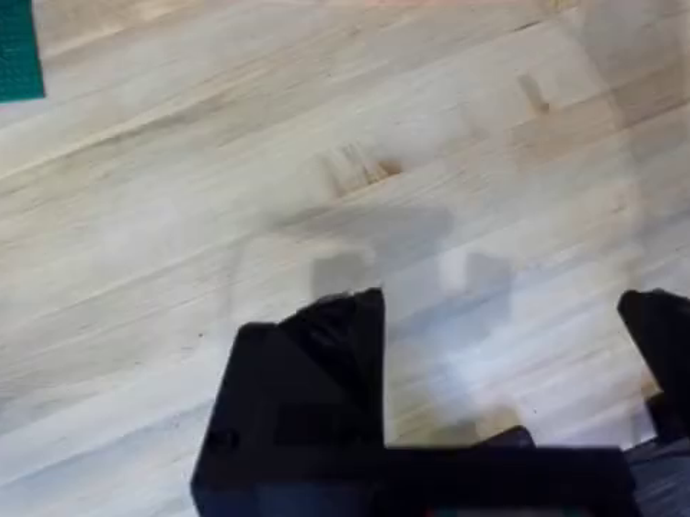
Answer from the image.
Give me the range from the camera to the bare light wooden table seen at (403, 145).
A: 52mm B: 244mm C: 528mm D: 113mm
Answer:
C: 528mm
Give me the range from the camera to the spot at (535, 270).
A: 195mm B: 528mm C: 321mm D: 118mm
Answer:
B: 528mm
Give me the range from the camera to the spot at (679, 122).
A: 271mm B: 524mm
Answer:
B: 524mm
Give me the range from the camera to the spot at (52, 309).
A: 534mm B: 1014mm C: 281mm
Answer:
A: 534mm
